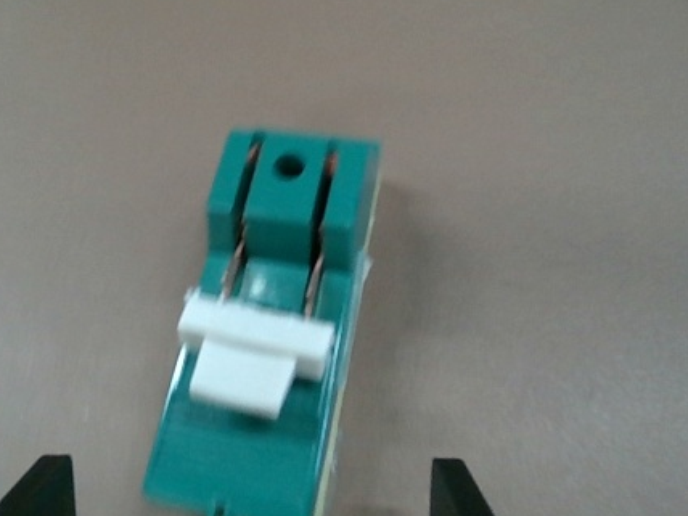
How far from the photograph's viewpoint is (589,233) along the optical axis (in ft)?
0.70

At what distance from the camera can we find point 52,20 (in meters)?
0.27

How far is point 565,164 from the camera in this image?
8.90 inches

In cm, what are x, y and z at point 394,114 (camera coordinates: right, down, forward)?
(1.9, -5.4, 23.8)

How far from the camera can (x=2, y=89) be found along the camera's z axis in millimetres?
249

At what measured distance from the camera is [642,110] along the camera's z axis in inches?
9.29

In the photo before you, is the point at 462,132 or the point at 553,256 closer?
the point at 553,256

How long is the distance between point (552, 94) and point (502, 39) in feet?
0.11

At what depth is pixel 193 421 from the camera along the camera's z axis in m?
0.16

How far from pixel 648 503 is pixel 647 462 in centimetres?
1.1

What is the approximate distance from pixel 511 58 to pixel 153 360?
176 mm

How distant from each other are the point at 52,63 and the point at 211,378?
181mm

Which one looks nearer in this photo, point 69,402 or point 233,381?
point 233,381

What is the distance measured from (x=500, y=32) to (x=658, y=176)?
0.272 ft

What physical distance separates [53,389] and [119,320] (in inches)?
1.18

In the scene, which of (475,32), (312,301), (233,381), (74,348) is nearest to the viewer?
(233,381)

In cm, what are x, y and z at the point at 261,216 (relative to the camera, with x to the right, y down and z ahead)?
(-2.2, -1.1, 16.5)

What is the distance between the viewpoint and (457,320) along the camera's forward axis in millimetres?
201

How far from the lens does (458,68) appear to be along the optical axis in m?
0.25

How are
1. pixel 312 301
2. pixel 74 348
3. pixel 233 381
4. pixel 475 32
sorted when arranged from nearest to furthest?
pixel 233 381 < pixel 312 301 < pixel 74 348 < pixel 475 32

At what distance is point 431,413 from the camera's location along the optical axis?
188 millimetres

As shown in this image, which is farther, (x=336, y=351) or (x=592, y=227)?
(x=592, y=227)

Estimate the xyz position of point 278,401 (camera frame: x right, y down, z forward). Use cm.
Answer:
(-1.5, 3.4, 14.5)
